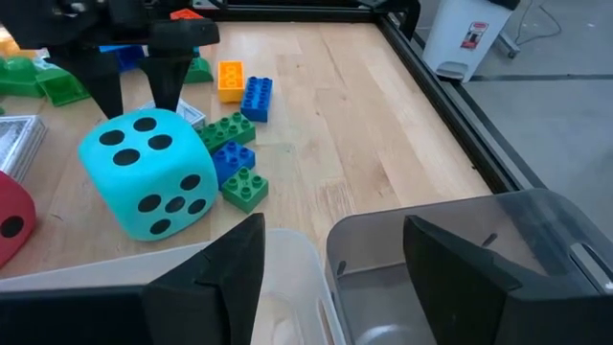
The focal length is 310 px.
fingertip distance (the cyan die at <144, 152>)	17.0cm.
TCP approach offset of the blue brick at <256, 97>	28.9cm.
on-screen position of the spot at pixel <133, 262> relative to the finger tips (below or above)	Below.
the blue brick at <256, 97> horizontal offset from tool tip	Left by 7.4cm.
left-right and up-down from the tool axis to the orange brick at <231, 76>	Left by 11.0cm; up by 3.4cm.
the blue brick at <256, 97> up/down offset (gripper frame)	Up by 1.1cm.
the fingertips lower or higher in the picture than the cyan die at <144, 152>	Lower.
